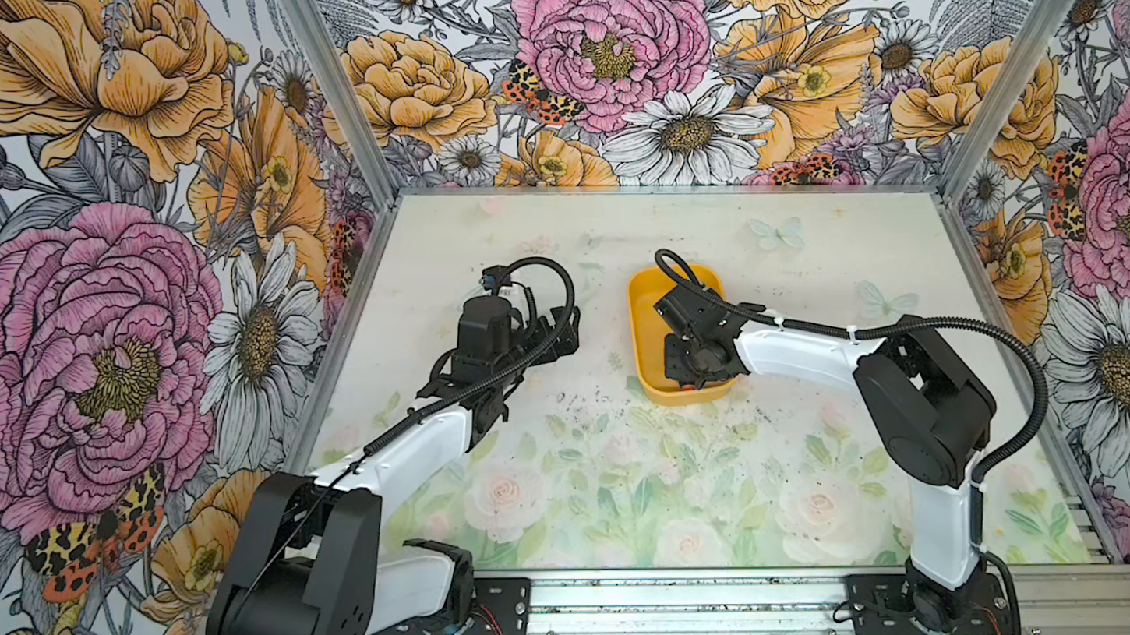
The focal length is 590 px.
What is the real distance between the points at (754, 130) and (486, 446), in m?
0.753
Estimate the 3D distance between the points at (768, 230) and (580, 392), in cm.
49.2
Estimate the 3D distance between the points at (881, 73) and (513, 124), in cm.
69.4
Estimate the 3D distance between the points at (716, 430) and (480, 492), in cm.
35.9
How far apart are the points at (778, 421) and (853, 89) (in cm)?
61.6
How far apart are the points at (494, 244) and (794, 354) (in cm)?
71.4
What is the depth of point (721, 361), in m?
0.707
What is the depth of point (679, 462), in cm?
87.9
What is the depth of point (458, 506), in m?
0.839
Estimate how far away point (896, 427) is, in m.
0.521
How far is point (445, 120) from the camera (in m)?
1.146
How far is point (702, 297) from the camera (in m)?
0.702
